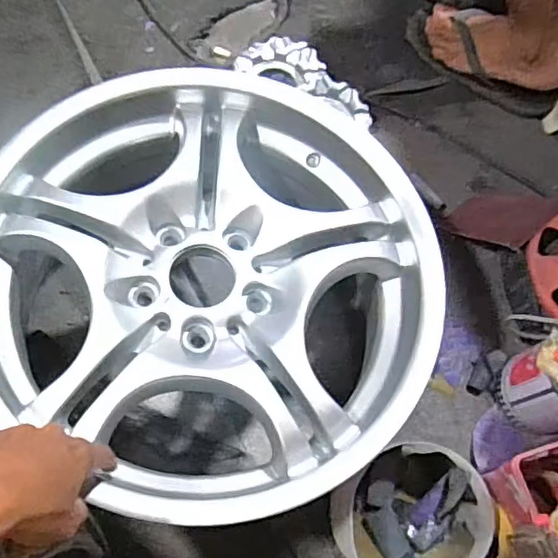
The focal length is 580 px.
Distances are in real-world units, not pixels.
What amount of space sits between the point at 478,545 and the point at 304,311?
1.007ft

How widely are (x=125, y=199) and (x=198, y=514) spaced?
0.316 meters

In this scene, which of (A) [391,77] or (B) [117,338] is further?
(A) [391,77]

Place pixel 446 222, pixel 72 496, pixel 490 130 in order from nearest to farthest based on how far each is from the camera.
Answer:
pixel 72 496 < pixel 446 222 < pixel 490 130

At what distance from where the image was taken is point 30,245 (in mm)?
579

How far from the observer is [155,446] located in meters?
0.663

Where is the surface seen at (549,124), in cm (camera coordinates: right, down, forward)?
(40.0, -22.7, 91.8)

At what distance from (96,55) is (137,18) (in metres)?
0.090

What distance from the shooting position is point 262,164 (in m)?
0.693

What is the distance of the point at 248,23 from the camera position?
0.947 meters

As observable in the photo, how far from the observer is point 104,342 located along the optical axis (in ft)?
1.710

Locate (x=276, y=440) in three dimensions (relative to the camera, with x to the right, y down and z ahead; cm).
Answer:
(-0.2, 14.4, 51.0)

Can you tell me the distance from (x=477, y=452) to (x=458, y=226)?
0.978 feet

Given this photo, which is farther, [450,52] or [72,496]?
[450,52]

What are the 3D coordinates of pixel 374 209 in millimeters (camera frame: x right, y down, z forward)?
(98, -71, 621)

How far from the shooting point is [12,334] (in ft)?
1.806

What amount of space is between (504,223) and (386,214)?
250 millimetres

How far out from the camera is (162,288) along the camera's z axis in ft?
1.840

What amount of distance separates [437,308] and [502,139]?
1.519ft

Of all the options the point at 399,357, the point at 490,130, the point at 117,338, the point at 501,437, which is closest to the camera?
the point at 117,338

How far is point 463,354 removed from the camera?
0.762m

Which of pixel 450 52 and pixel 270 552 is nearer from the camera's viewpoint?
pixel 270 552

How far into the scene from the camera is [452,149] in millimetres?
901
